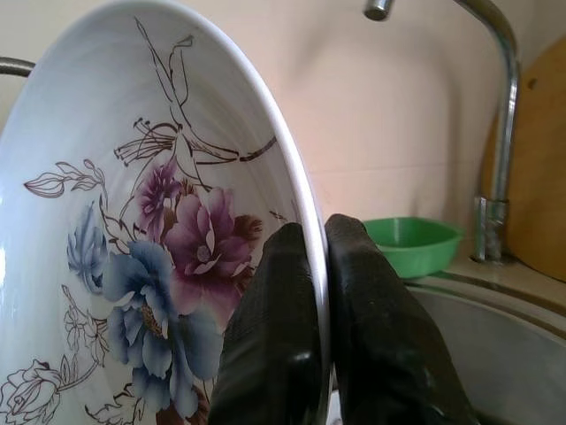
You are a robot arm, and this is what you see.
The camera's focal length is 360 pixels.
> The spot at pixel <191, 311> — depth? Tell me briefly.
Around 129 millimeters.
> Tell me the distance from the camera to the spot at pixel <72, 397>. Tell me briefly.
Close to 162 millimeters.
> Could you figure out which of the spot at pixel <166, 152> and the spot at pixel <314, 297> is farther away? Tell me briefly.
Probably the spot at pixel <166, 152>.
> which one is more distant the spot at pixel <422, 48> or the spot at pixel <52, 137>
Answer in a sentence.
The spot at pixel <422, 48> is more distant.
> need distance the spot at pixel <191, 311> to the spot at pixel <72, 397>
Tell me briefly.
Best guess: 85 millimeters.
